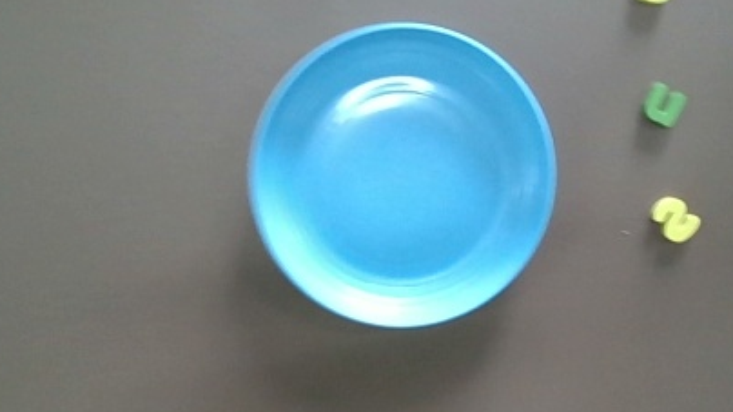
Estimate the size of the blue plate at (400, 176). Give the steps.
True span ≈ 20.0 cm
Edge pixels: (247, 175), (556, 175)
Apparent span = 556 - 247 = 309 px
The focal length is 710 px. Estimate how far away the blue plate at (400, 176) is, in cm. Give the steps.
Depth = focal length * true span / apparent span = 710 * 20.0 / 309 = 46.0 cm
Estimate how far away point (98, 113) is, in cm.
46.3
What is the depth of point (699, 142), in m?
0.49
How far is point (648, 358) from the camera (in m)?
0.52
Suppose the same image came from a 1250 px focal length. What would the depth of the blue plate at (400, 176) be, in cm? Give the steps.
Depth = focal length * true span / apparent span = 1250 * 20.0 / 309 = 80.9 cm
